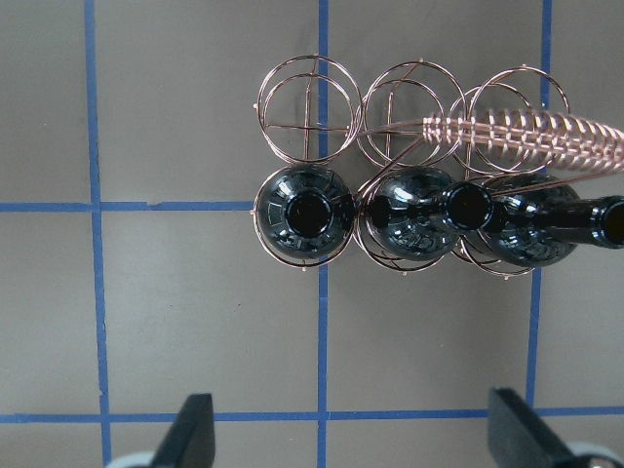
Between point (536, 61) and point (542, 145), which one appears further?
point (536, 61)

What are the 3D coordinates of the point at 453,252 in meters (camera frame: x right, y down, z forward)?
(0.140, 0.021, 0.463)

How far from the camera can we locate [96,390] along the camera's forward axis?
0.503 meters

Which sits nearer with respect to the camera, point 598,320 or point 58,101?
point 58,101

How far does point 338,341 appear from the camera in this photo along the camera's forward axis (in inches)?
19.84

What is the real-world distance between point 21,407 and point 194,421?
503mm

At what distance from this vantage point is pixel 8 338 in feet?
1.623

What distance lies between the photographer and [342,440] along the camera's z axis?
51.5 cm

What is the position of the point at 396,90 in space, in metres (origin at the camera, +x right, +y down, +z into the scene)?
(0.083, -0.150, 0.479)

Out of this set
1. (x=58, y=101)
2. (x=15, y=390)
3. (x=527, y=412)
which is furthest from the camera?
(x=15, y=390)

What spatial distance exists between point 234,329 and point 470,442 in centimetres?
30.1

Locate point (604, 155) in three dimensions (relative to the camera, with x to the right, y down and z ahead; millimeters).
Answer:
(108, -29, 170)

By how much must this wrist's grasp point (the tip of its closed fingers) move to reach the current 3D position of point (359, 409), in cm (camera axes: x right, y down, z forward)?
(3.6, 14.3, 35.3)

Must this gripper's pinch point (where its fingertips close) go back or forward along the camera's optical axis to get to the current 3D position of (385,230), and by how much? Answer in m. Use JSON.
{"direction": "forward", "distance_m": 0.174}

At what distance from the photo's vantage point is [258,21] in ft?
1.535

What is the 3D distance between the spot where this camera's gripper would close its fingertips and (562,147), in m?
0.121

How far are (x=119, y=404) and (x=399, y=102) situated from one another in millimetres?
454

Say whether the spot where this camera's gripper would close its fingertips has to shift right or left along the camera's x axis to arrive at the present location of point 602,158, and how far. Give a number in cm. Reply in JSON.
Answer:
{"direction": "right", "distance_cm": 9.7}

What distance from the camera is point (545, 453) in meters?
0.109

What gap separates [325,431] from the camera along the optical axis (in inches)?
20.23

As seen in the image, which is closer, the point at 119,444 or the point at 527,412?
the point at 527,412

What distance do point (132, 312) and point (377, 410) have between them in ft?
0.972

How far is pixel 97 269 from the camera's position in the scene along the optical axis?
19.27 inches

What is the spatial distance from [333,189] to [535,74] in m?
0.304

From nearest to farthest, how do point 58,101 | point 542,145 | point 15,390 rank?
point 542,145 → point 58,101 → point 15,390

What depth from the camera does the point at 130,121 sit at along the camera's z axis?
47.4 centimetres

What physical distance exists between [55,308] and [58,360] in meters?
0.059
